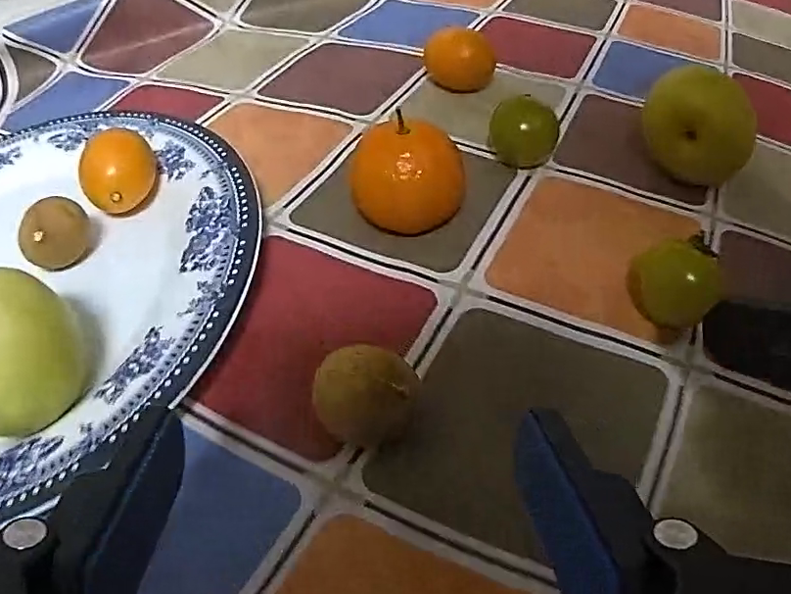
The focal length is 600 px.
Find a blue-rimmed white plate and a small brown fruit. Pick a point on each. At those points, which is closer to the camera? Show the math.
Blue-rimmed white plate: pixel (219, 203), depth ≈ 21.6 cm
Small brown fruit: pixel (366, 394), depth ≈ 14.2 cm
Depths: 14.2 < 21.6
Answer: small brown fruit
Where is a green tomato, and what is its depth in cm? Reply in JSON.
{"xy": [676, 281], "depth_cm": 15.7}
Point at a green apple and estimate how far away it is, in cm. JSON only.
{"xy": [9, 352], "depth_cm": 14.2}
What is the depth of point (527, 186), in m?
0.225
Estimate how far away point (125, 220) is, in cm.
22.8
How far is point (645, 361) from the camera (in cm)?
16.3
